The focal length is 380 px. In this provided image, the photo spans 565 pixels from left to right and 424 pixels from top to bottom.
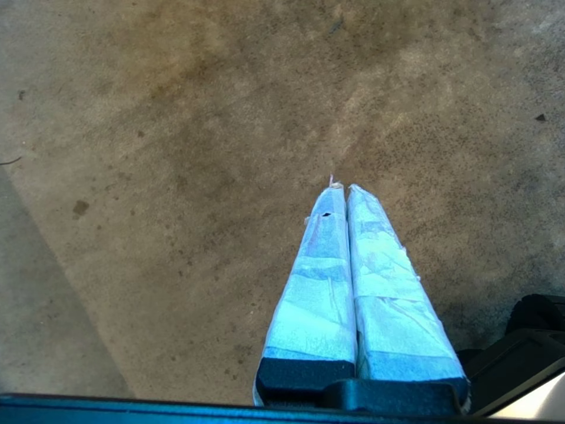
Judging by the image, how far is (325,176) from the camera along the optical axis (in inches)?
21.34

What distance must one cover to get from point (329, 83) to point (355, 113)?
0.184 feet

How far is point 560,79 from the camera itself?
50.9 cm

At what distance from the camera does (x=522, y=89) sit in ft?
1.685

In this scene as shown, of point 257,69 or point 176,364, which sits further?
point 176,364

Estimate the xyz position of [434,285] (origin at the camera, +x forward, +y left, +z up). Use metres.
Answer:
(0.545, -0.224, -0.108)

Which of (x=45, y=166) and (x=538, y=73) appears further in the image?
(x=45, y=166)

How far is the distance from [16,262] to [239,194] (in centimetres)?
34.4

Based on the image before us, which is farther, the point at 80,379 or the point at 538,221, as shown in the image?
the point at 80,379

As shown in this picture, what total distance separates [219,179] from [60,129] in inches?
9.26

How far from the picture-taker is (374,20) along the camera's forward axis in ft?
1.704

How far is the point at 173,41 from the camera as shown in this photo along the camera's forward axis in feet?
1.772

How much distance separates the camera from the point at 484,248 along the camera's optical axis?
53.6 centimetres

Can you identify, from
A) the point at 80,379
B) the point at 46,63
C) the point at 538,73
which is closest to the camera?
the point at 538,73

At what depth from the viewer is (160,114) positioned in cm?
55.0

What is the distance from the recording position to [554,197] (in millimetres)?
523

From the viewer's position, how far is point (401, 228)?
54.1 cm

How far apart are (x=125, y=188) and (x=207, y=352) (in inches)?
10.61

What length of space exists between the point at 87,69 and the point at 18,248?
279 millimetres

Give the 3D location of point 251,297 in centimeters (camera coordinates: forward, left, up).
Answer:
(56.4, 4.5, -12.5)

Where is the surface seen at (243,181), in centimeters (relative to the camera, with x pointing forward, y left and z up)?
(55.0, 5.4, 4.3)

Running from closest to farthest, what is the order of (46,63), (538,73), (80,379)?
(538,73) → (46,63) → (80,379)

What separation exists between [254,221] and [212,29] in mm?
272
